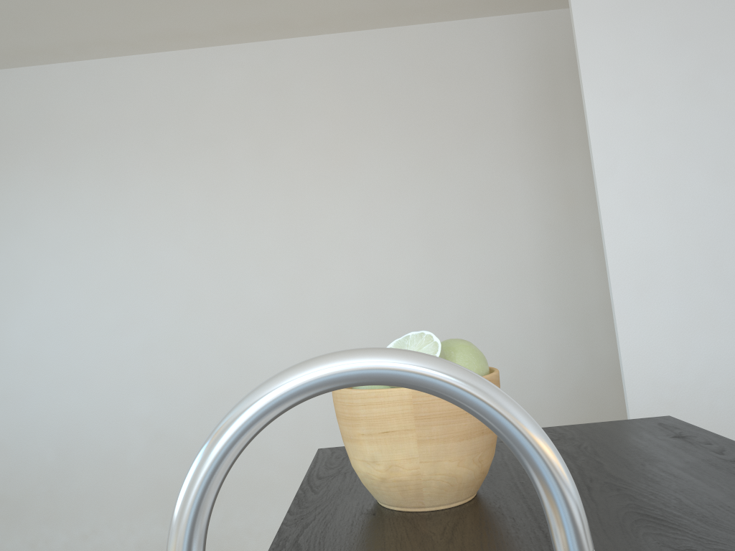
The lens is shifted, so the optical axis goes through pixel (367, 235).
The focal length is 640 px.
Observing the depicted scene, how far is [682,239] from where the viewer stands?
198 centimetres

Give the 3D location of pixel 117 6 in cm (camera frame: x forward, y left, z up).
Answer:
(299, 118, 108)

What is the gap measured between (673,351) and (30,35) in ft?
10.5

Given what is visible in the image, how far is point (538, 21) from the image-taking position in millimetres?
3480

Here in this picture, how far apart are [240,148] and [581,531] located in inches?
133

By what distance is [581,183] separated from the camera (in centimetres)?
337

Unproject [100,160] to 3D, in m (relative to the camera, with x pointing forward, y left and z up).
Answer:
(3.47, 1.46, 0.41)

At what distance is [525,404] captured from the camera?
3253 mm

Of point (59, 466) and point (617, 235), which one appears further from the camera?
point (59, 466)

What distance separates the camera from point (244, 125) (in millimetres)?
3467

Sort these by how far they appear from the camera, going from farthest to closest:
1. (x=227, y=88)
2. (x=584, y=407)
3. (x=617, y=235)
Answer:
(x=227, y=88) → (x=584, y=407) → (x=617, y=235)

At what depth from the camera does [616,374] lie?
10.7 ft

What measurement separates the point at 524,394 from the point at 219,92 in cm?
229

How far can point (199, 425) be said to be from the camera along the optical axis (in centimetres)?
329

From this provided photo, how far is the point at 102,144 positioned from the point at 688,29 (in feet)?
9.44

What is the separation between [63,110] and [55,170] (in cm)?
34

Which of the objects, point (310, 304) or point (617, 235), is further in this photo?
point (310, 304)

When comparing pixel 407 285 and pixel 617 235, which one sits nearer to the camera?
pixel 617 235

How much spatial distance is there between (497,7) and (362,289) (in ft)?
5.46

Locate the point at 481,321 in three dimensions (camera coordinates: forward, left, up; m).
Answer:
(3.31, -0.59, -0.45)

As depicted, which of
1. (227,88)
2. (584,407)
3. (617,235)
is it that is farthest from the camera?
(227,88)

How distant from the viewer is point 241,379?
130 inches

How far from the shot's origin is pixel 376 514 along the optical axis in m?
0.71
